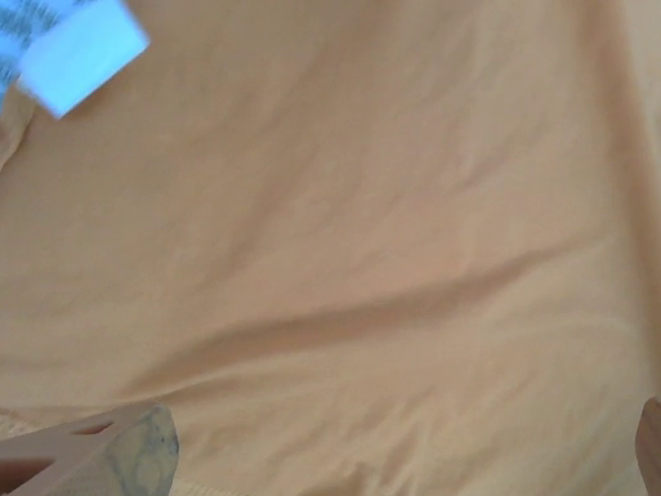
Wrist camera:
Viewed through the wrist-mounted camera, the small white tag at (81, 50) is displaced vertically from the gripper's boresight by 2.3 inches up.
The fingertips would draw even with the t-shirt at (414, 211) after a forward move of 5.0 inches.
With respect to the fingers, the small white tag at (81, 50) is located on the left.
In the pointing direction, the distance still to close between the jaws and the small white tag at (81, 50) is 2.9 inches.
Compared with the fingertips, the t-shirt at (414, 211) sits off to the side by 0.2 inches to the right.
